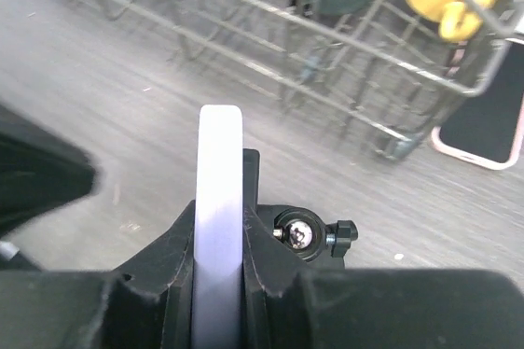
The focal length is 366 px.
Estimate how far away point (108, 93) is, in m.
0.419
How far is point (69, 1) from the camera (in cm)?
47.4
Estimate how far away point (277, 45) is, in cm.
41.8
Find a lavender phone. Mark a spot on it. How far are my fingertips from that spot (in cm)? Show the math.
Where the fingertips would meet: at (220, 215), depth ≈ 14.9 cm
Lavender phone: at (219, 148), depth ≈ 9.9 cm
Forward = object depth − fingertip depth = 9.9 − 14.9 = -5.0 cm
Right of the fingertips ≈ 0.1 cm
Down from the fingertips ≈ -2.4 cm
Straight-line distance = √(forward² + right² + down²) = √((-5.0)² + 0.1² + (-2.4)²) = 5.5 cm
